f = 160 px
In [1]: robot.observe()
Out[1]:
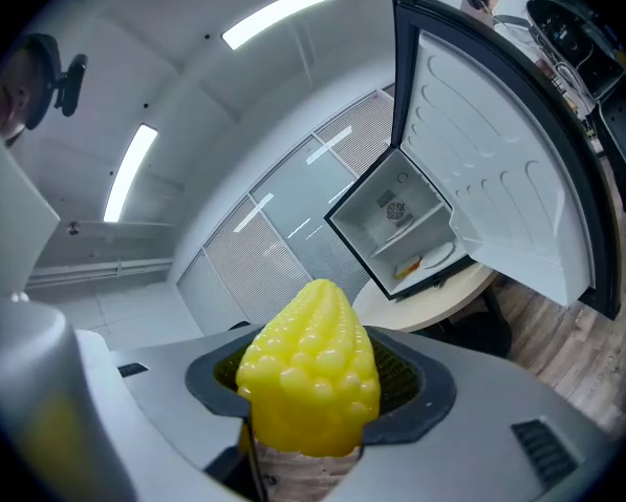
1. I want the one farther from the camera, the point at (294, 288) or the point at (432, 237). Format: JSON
{"estimate": "point at (294, 288)"}
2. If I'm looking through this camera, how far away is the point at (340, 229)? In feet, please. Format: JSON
{"estimate_ft": 2.1}
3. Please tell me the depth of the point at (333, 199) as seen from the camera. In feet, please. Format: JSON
{"estimate_ft": 5.3}
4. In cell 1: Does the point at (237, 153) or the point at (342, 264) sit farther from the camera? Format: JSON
{"estimate": "point at (237, 153)"}
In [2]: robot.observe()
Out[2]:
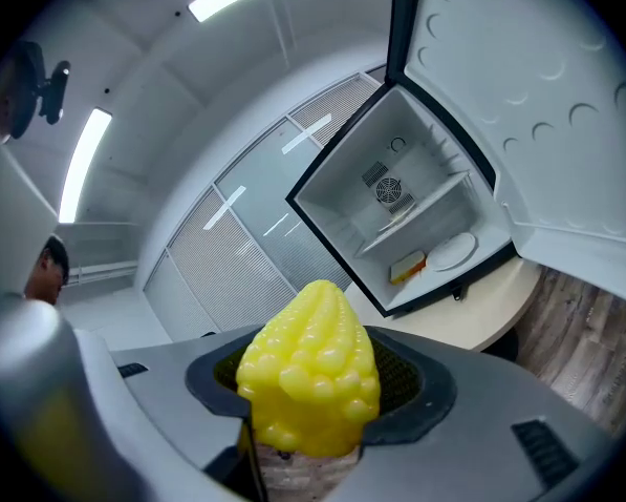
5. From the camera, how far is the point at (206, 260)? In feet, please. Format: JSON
{"estimate_ft": 5.2}
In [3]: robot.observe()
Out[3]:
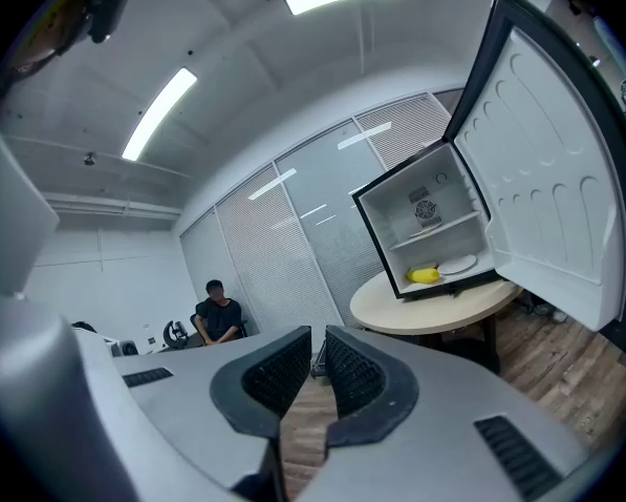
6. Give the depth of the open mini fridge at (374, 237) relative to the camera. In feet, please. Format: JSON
{"estimate_ft": 1.9}
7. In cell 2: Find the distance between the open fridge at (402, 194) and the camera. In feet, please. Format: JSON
{"estimate_ft": 1.5}
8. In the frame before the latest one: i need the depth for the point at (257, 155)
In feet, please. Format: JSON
{"estimate_ft": 4.7}
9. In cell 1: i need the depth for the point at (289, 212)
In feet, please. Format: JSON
{"estimate_ft": 5.7}
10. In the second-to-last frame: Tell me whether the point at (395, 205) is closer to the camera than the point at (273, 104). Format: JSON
{"estimate": true}
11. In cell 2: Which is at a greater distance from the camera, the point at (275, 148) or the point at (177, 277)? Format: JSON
{"estimate": "point at (177, 277)"}
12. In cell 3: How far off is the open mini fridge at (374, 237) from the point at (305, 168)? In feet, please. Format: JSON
{"estimate_ft": 4.7}
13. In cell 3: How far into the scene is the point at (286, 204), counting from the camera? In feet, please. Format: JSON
{"estimate_ft": 5.7}
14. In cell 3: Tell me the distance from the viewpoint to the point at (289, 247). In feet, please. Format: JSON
{"estimate_ft": 5.8}
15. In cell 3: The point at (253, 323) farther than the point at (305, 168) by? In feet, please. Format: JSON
{"estimate_ft": 1.2}
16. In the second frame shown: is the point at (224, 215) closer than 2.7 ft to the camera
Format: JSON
{"estimate": false}
